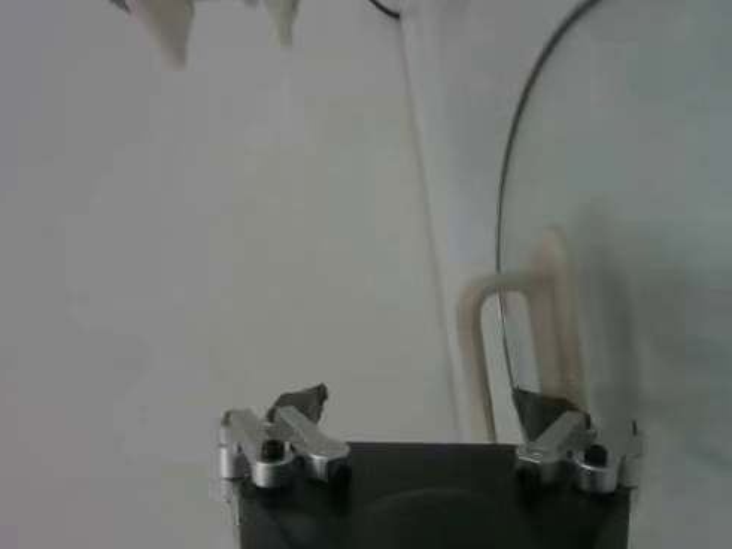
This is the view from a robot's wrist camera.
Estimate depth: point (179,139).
Close to 57.2cm.
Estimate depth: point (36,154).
Close to 56.5cm.
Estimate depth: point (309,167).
Close to 57.6cm.
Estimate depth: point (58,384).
Close to 56.5cm.
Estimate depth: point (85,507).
Close to 56.4cm.
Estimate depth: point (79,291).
Close to 56.6cm.
